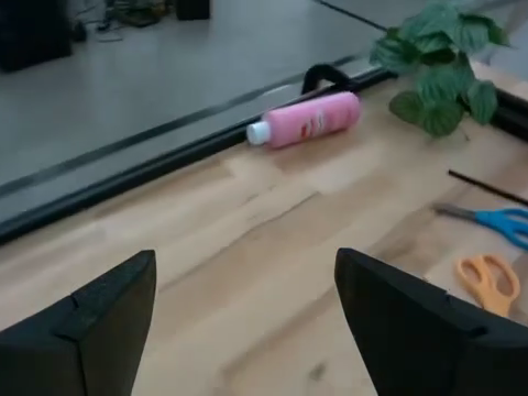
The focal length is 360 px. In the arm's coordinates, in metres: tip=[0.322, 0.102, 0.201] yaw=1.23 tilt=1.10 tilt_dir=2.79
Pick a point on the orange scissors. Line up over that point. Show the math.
Orange scissors: at (495, 301)
Where the gripper would land: below the image
Offset right in the image ≈ 0.258 m
Offset up in the image ≈ 0.097 m
Image right, in the arm's axes = (cos(yaw), sin(yaw)) = (cos(1.23), sin(1.23)) = (0.334, 0.942)
Image up, in the arm's axes = (-sin(yaw), cos(yaw)) = (-0.942, 0.334)
Move = offset right × image right + offset up × image up = 0.258 × (0.334, 0.942) + 0.097 × (-0.942, 0.334) = (-0.005, 0.275) m
Goal = tip + move = (0.322, 0.102) + (-0.005, 0.275) = (0.317, 0.377) m
Length of the move = √((-0.005)² + 0.275²) = 0.275 m
Lined up before moving (within 0.02 m)? 0.275 ≥ 0.02, so no
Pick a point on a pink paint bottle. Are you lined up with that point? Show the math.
Pink paint bottle: at (317, 117)
Where the gripper would land: below the image
Offset right in the image ≈ 0.129 m
Offset up in the image ≈ 0.344 m
Image right, in the arm's axes = (cos(yaw), sin(yaw)) = (cos(1.23), sin(1.23)) = (0.334, 0.942)
Image up, in the arm's axes = (-sin(yaw), cos(yaw)) = (-0.942, 0.334)
Move = offset right × image right + offset up × image up = 0.129 × (0.334, 0.942) + 0.344 × (-0.942, 0.334) = (-0.281, 0.236) m
Goal = tip + move = (0.322, 0.102) + (-0.281, 0.236) = (0.041, 0.338) m
Length of the move = √((-0.281)² + 0.236²) = 0.367 m
Lined up (within 0.02 m)? 0.367 ≥ 0.02, so no
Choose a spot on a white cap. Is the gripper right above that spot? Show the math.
White cap: at (259, 130)
Where the gripper would land: below the image
Offset right in the image ≈ 0.051 m
Offset up in the image ≈ 0.323 m
Image right, in the arm's axes = (cos(yaw), sin(yaw)) = (cos(1.23), sin(1.23)) = (0.334, 0.942)
Image up, in the arm's axes = (-sin(yaw), cos(yaw)) = (-0.942, 0.334)
Move = offset right × image right + offset up × image up = 0.051 × (0.334, 0.942) + 0.323 × (-0.942, 0.334) = (-0.287, 0.156) m
Goal = tip + move = (0.322, 0.102) + (-0.287, 0.156) = (0.035, 0.258) m
Length of the move = √((-0.287)² + 0.156²) = 0.327 m
Lined up (within 0.02 m)? 0.327 ≥ 0.02, so no
